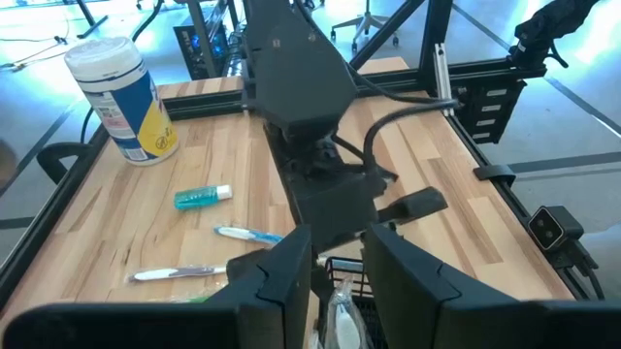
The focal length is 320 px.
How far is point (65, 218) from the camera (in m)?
0.523
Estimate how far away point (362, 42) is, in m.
2.858
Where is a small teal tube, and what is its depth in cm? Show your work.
Pixel: (197, 198)
Edge pixels: (175, 200), (231, 192)
Size in pixels = √((231 − 175)² + (200 − 192)²) = 57 px
Real size ≈ 9.0 cm
Depth = focal length × real size / size in pixels = 320 × 9.0 / 57 = 50.5 cm
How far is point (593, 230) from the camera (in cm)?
138.6
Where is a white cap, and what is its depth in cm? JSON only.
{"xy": [104, 57], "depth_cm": 47.6}
